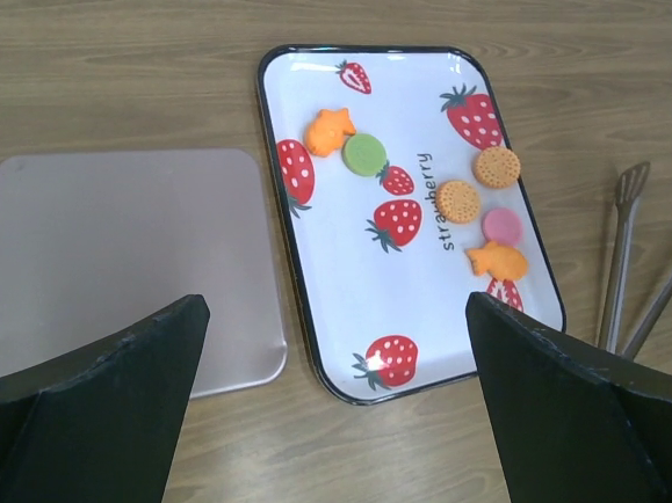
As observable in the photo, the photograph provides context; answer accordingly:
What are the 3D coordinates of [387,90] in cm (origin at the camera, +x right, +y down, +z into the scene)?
(5.5, -17.4, 48.8)

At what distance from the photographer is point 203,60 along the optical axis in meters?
0.441

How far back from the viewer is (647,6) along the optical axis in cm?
67.6

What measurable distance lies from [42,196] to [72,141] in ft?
0.325

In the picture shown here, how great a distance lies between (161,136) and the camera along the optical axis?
40.9cm

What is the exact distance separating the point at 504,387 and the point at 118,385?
0.092m

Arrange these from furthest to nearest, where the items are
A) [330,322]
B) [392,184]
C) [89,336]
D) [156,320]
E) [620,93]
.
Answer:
1. [620,93]
2. [392,184]
3. [330,322]
4. [89,336]
5. [156,320]

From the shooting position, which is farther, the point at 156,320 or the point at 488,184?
the point at 488,184

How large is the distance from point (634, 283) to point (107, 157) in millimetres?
556

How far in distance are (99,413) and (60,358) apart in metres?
0.017

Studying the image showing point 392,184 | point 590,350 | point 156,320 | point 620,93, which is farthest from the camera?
point 620,93

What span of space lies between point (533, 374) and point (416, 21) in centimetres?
53.1

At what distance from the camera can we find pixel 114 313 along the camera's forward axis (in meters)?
0.301

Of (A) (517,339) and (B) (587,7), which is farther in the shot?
(B) (587,7)

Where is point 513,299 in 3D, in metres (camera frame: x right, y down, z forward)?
(0.181, 0.049, 0.459)

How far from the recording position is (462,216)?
0.460 metres

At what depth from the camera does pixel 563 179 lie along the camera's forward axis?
0.530 m

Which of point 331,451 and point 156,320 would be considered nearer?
point 156,320

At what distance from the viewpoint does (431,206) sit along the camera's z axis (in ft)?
1.520

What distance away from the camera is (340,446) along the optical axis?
0.379 metres

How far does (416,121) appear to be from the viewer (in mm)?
488

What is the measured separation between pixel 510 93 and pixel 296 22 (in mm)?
266

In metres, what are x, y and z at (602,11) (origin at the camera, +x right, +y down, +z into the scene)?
(0.385, -0.347, 0.643)
